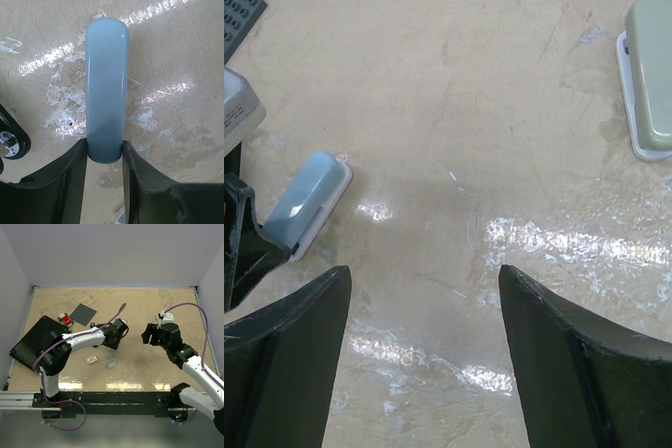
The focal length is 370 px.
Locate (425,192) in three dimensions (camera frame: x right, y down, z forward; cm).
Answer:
(-2.0, -2.7, 32.0)

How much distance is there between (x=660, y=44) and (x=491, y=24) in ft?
0.469

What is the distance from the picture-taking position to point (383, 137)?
1.107 feet

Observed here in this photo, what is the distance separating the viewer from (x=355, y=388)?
307 mm

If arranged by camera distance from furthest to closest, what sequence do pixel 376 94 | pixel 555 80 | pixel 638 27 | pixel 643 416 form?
1. pixel 376 94
2. pixel 555 80
3. pixel 638 27
4. pixel 643 416

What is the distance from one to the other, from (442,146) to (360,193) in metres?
0.085

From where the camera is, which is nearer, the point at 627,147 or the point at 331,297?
the point at 331,297

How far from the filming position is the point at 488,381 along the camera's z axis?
0.933 feet

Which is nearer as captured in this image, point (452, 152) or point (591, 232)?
point (591, 232)

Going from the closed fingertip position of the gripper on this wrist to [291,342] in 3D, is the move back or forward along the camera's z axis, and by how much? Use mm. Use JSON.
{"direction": "back", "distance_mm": 65}

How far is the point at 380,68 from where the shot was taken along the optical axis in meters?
0.349

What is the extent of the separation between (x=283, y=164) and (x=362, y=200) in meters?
0.098

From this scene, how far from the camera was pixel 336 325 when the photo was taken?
12.5cm

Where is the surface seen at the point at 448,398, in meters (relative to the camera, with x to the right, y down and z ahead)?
(0.000, 0.138, 0.289)

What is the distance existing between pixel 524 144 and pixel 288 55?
266mm

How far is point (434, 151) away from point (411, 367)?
0.184 m

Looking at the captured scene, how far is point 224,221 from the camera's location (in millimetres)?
206

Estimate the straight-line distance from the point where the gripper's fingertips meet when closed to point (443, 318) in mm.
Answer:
161

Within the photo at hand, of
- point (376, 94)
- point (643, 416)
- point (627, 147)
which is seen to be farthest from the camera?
point (376, 94)

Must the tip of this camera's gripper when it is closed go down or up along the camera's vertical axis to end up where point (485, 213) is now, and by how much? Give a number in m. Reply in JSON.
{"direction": "up", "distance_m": 0.029}

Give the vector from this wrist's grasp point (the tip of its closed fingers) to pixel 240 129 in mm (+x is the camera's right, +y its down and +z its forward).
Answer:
(-96, -69, 32)

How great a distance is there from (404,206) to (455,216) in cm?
4.7

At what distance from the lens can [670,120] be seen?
24.5cm

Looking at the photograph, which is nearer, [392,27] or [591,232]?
[591,232]

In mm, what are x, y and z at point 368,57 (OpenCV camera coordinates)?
(-78, -162, 354)

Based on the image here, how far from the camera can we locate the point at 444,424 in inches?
11.29

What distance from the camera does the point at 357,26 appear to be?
0.363 metres
